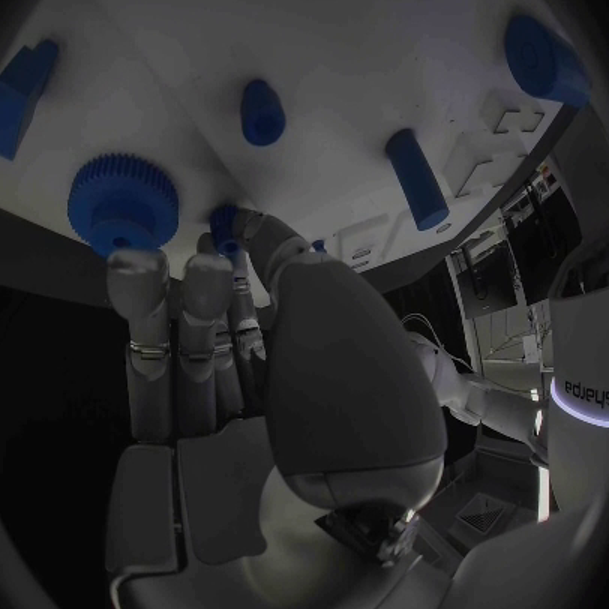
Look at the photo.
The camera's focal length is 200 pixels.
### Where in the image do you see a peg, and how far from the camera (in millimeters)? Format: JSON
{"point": [261, 113], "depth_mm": 45}

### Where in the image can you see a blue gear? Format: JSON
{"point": [123, 203]}

